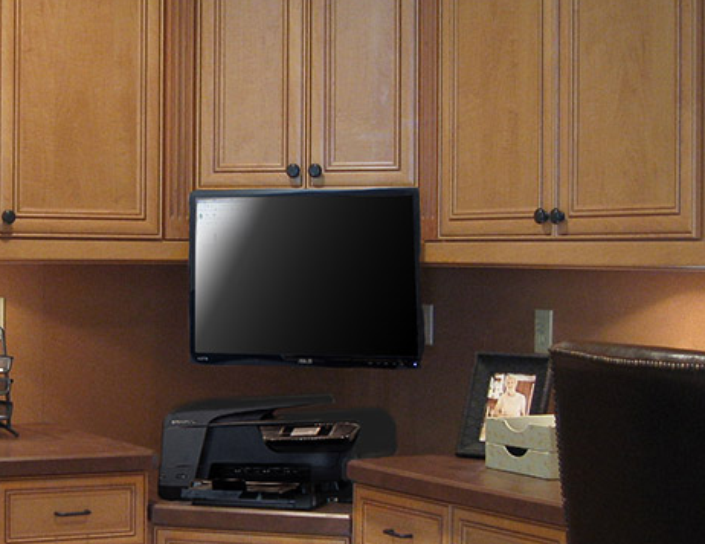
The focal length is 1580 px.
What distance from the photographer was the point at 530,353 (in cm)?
381

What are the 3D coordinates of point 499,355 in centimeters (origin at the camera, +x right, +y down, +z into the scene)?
(34, 19, 371)

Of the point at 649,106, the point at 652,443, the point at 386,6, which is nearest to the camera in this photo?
the point at 652,443

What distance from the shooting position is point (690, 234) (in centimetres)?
316

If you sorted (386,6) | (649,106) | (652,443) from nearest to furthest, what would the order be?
(652,443)
(649,106)
(386,6)

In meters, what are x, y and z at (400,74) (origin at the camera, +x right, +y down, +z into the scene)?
(0.11, -0.47, 3.82)

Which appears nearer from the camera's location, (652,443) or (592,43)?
(652,443)

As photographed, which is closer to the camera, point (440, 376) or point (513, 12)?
point (513, 12)

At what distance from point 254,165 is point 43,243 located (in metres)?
0.55

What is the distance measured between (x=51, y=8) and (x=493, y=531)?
166cm

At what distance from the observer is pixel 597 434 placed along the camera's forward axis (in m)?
2.52

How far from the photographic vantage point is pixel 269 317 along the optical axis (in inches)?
154

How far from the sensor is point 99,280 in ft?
13.9

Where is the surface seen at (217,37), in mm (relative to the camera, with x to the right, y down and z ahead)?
(-333, -578, 3915)

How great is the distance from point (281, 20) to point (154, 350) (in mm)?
991

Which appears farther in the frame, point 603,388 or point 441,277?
point 441,277

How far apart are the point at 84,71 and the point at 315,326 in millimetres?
838

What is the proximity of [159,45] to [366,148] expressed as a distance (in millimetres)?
581

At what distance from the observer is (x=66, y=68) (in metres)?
3.82

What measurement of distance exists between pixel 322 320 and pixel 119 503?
667 millimetres

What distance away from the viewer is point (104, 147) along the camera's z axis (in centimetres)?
386

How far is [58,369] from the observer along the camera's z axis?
165 inches

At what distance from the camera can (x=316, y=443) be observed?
372cm
